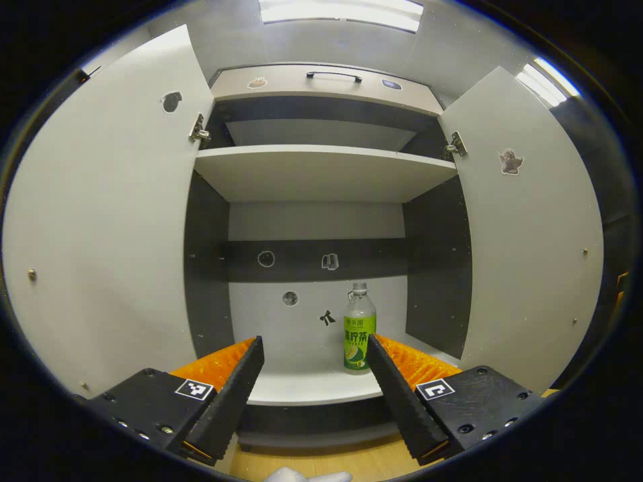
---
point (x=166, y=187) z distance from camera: 0.197 m.
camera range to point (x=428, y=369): 0.085 m.
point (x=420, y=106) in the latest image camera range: 0.332 m.
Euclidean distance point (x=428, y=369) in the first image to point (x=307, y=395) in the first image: 0.308 m.
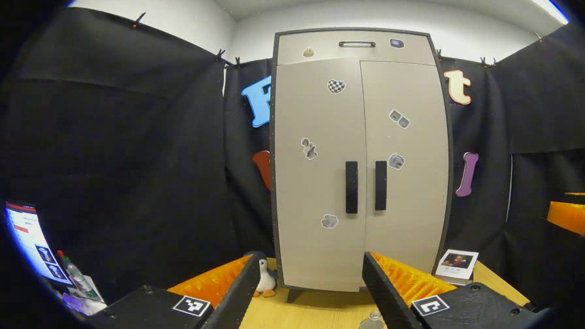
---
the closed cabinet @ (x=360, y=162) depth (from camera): 0.484 m.
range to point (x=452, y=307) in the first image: 0.367 m.
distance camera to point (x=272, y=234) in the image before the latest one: 0.524 m.
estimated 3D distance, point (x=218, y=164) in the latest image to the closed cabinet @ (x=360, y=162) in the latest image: 0.891 m.
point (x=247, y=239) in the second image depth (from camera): 1.250 m.
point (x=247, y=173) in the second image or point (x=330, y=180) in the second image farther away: Point (x=247, y=173) in the second image.
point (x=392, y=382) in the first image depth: 0.084 m.
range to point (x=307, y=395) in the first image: 0.279 m.
